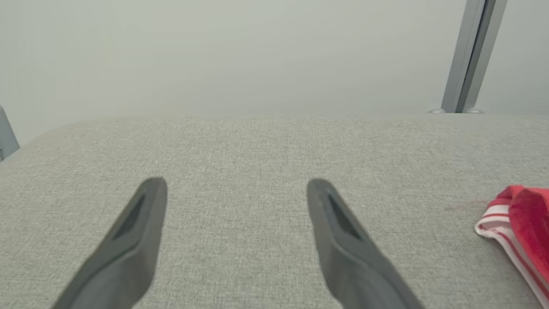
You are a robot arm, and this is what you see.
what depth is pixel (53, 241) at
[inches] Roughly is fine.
10 inches
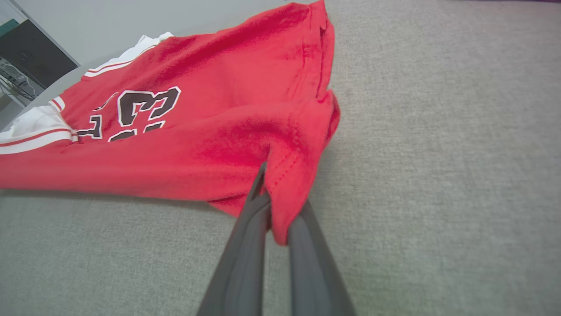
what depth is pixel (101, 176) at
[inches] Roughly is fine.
7 inches
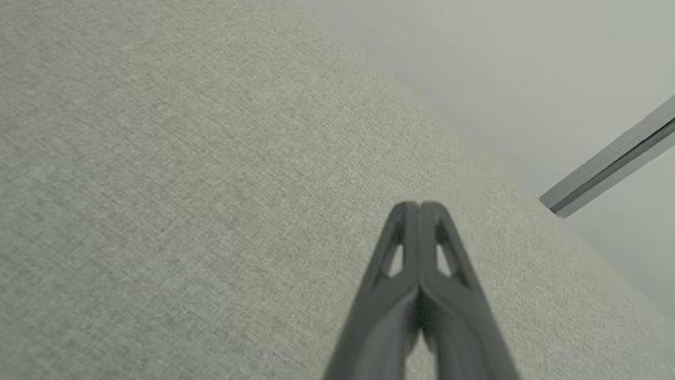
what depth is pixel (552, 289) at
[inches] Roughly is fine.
13 inches
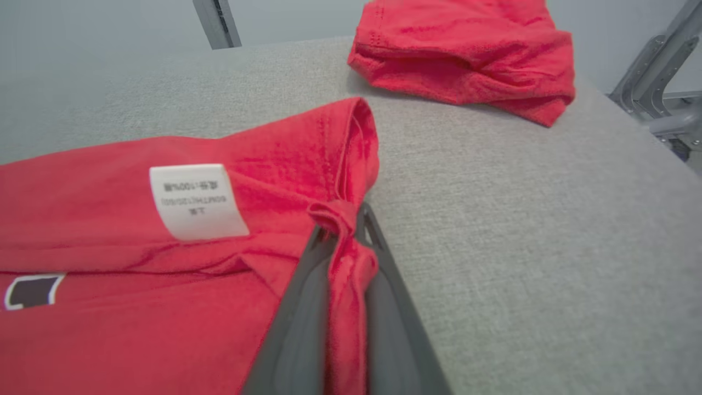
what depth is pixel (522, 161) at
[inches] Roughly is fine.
7 inches
